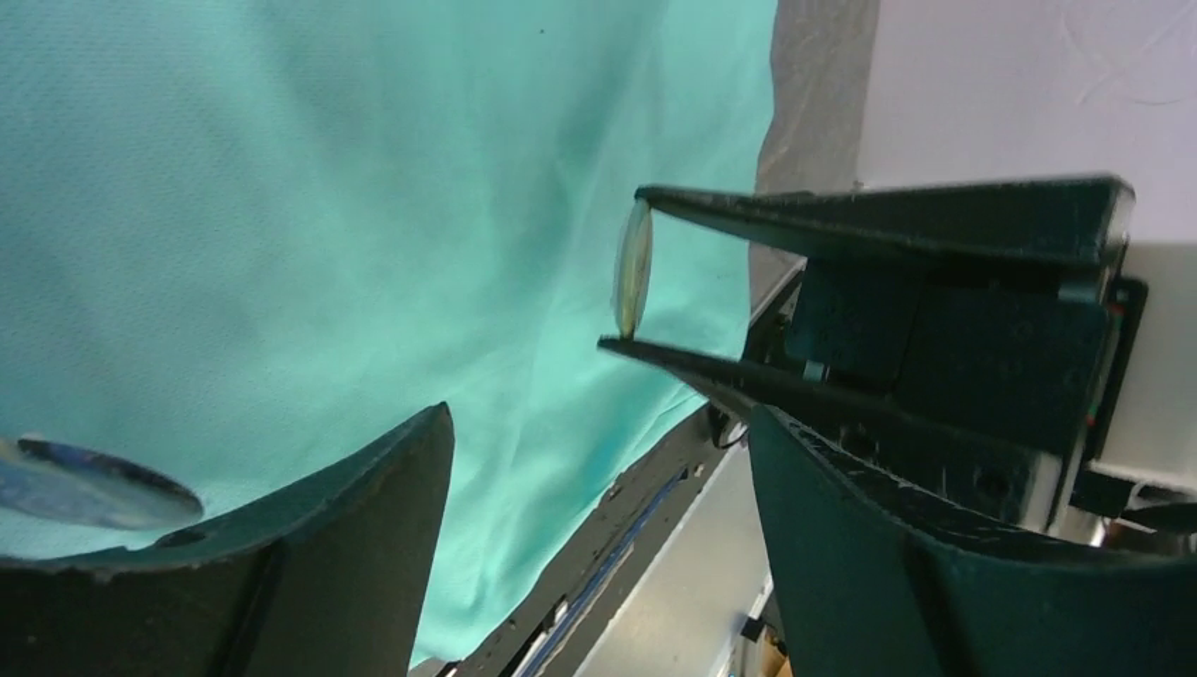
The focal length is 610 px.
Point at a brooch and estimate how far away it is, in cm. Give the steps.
Pixel: (633, 268)
Edges: (625, 338), (640, 199)
Size in pixels = sqrt((640 - 625)^2 + (338 - 199)^2) = 140 px
Real size: about 4.2 cm
Distance = focal length * real size / size in pixels = 610 * 4.2 / 140 = 18.3 cm
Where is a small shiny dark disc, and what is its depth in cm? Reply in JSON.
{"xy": [92, 483], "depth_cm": 11.1}
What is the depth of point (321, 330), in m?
0.17
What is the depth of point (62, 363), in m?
0.12
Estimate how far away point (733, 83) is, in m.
0.35
